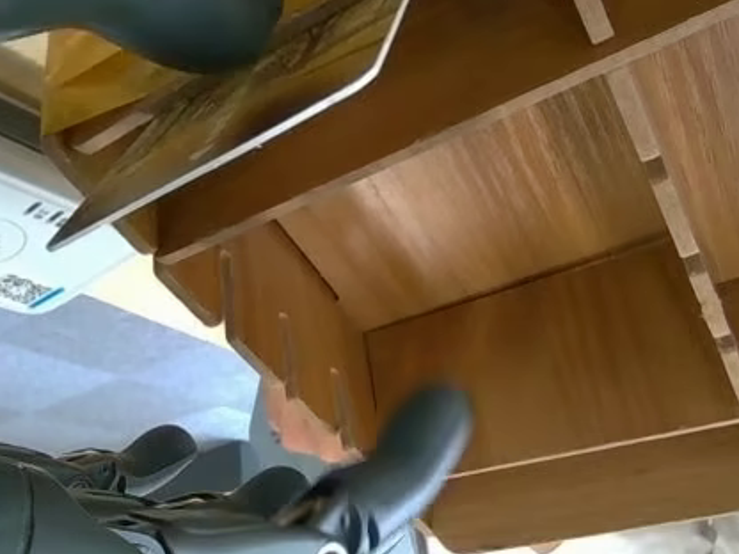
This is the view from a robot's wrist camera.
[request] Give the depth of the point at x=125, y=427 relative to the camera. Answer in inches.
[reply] Looks like 111.5 inches.
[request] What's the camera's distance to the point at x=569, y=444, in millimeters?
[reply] Roughly 209 millimeters from the viewpoint.
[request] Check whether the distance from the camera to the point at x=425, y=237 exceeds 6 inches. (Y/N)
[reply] Y.
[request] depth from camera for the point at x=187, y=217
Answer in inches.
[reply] The point at x=187, y=217 sits about 6.7 inches away.
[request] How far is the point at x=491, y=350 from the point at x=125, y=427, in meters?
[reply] Close to 2.836 meters.
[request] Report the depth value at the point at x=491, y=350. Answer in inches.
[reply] Estimated at 9.0 inches.
